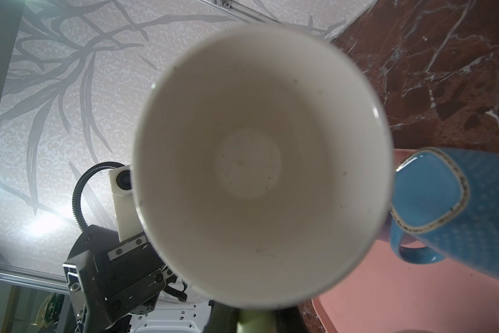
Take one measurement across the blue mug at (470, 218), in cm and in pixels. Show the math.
Real span ≈ 6.9 cm
Edge pixels: (464, 264), (479, 151)
Span in pixels = √((479 − 464)² + (264 − 151)²) = 114 px
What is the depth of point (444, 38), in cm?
26.4
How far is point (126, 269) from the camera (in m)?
0.203
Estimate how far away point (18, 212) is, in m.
0.663
